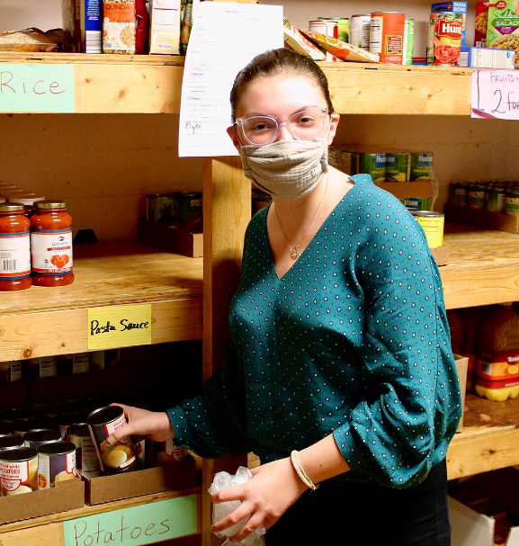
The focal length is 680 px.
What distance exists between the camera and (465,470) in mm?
1654

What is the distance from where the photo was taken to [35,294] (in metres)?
1.28

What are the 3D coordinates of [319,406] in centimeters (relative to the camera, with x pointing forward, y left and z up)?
(108, -10, -21)

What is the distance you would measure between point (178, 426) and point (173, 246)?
1.89 ft

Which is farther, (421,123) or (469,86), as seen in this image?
(421,123)

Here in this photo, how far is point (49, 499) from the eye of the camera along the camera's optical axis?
49.7 inches

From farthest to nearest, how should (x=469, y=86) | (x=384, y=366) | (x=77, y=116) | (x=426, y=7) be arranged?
(x=426, y=7) > (x=77, y=116) > (x=469, y=86) > (x=384, y=366)

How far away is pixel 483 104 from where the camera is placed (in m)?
1.50

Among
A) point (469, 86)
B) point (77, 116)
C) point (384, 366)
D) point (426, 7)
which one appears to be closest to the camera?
point (384, 366)

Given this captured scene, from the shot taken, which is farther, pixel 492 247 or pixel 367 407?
pixel 492 247

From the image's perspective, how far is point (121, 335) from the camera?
1.28 metres

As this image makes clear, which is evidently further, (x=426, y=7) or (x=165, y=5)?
(x=426, y=7)

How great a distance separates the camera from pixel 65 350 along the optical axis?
4.05 ft

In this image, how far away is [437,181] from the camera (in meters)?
2.13

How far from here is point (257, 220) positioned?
1.24 meters

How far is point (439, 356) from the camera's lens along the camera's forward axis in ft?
3.53

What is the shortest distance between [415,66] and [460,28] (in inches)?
13.7

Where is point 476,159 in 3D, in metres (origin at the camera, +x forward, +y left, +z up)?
(2.34, -0.75, 0.39)

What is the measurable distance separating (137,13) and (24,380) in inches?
33.7

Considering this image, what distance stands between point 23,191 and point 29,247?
271 mm

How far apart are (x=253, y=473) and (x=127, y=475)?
394 millimetres

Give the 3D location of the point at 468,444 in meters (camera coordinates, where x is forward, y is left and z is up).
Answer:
(1.65, -0.51, -0.42)

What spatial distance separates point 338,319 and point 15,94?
64cm
